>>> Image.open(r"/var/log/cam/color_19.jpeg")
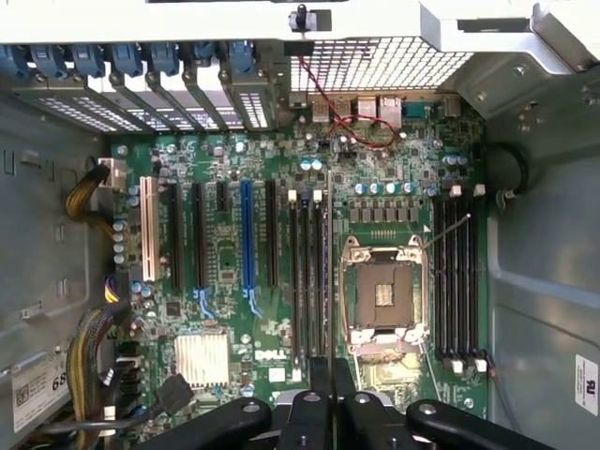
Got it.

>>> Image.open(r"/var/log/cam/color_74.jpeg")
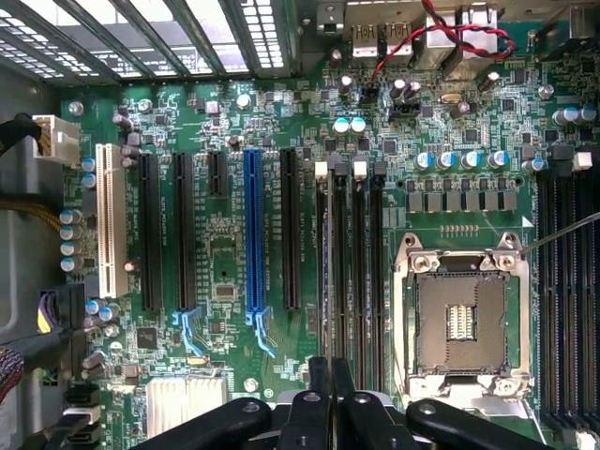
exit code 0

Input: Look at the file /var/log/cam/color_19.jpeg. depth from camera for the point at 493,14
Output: 18.2 cm
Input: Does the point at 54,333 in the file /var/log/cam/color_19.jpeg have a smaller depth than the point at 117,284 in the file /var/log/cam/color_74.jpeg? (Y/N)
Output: N
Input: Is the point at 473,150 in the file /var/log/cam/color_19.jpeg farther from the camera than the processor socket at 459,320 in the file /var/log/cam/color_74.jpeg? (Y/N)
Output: Y
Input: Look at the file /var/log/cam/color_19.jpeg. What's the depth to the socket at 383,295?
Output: 32.2 cm
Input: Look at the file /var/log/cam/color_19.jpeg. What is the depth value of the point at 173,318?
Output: 32.0 cm
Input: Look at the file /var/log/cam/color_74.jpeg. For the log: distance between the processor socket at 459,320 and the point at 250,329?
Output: 12.1 cm
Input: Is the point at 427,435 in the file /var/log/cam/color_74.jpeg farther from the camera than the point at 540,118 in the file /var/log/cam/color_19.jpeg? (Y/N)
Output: N
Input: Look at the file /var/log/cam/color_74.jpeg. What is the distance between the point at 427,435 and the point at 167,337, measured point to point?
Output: 17.2 cm
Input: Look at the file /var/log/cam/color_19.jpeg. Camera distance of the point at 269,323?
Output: 32.2 cm
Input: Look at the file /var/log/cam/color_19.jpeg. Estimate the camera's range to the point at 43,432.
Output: 23.9 cm
